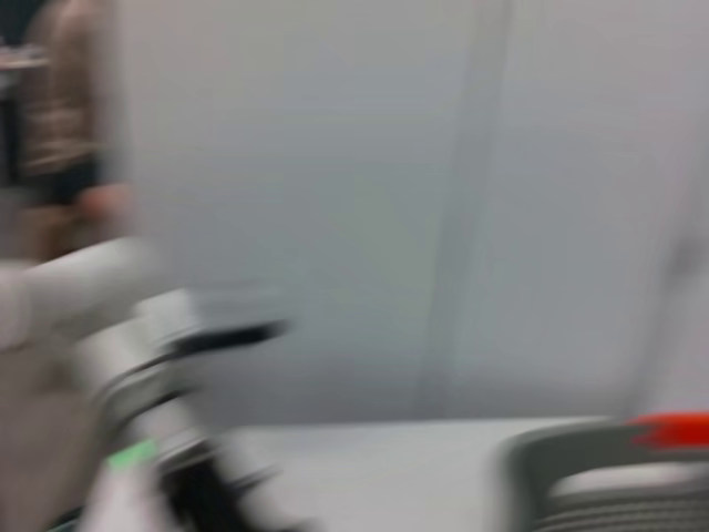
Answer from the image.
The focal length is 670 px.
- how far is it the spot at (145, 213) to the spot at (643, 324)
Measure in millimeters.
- About 584 mm.
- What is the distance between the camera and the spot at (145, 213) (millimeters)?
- About 760 mm.
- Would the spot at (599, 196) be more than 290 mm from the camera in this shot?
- Yes.
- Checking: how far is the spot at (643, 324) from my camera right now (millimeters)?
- About 786 mm.
